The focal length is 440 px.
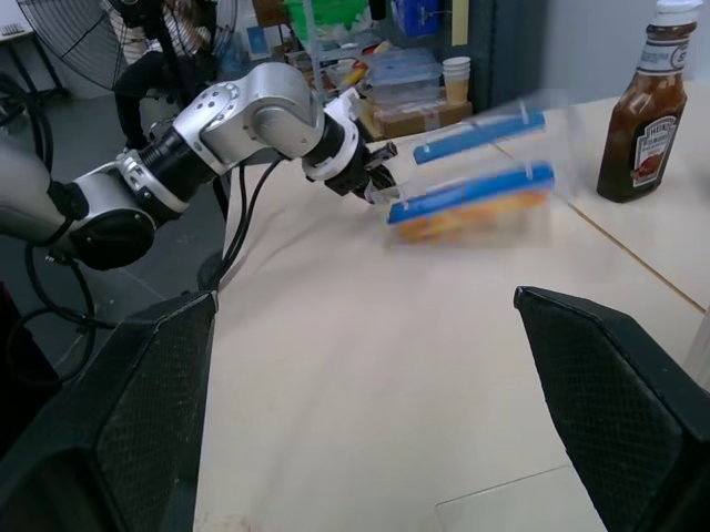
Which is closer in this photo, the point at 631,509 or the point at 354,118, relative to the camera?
the point at 631,509

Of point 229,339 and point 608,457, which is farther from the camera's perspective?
point 229,339

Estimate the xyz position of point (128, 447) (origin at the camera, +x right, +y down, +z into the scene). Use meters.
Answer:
(-0.030, 0.026, 0.061)

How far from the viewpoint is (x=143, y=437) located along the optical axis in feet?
0.212

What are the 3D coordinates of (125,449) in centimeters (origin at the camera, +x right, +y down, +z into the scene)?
(-3.0, 2.6, 6.0)

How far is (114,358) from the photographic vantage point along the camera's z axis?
0.066 m

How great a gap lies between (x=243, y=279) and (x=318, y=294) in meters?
0.087

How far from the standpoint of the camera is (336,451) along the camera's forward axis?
0.281m

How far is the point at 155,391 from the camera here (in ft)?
0.227

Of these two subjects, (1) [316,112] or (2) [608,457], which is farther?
(1) [316,112]

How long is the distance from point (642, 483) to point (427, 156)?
0.487m

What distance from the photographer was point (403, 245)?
0.453 meters

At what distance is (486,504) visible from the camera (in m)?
0.240

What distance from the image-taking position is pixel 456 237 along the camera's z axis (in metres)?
0.447

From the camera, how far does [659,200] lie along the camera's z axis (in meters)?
0.452

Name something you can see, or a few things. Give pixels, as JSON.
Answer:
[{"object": "person", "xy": [140, 81]}]

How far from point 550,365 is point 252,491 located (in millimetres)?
241

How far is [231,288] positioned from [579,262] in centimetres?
33.1
